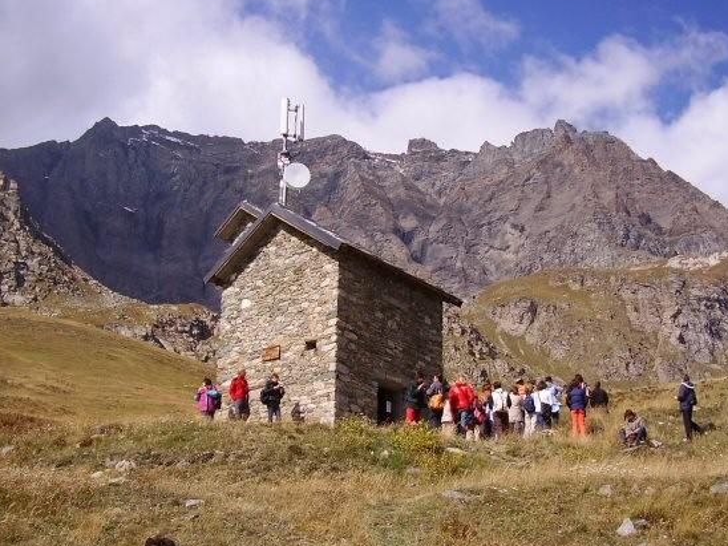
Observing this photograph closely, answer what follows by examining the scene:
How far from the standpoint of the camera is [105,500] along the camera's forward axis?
15.9 meters

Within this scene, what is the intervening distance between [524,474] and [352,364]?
840 centimetres

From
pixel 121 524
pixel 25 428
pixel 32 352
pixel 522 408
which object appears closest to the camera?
pixel 121 524

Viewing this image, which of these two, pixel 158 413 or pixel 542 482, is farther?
pixel 158 413

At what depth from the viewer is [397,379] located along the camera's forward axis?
90.9 feet

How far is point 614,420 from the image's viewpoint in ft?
86.5

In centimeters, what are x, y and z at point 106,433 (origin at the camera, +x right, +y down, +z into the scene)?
(-640, 401, 2358)

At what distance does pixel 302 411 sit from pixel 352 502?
379 inches

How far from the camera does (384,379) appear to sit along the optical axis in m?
27.2

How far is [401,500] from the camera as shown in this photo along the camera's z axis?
17596mm

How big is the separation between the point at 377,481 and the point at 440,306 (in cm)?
1232

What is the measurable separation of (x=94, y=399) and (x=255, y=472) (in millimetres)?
35605

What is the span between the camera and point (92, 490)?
1630 centimetres

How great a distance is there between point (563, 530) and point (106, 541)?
6.98m

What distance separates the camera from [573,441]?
2334cm

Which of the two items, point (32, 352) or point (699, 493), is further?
point (32, 352)

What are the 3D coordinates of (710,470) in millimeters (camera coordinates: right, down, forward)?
(6652, 3805, 18042)

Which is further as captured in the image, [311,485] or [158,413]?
[158,413]

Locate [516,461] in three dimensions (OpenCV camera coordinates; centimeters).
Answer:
(348, 432, 2155)

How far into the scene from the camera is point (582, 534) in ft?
48.3

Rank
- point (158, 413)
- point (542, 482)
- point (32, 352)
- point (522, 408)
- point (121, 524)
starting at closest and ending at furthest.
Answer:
1. point (121, 524)
2. point (542, 482)
3. point (522, 408)
4. point (158, 413)
5. point (32, 352)

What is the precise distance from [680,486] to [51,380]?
161ft

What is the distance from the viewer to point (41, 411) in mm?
43614
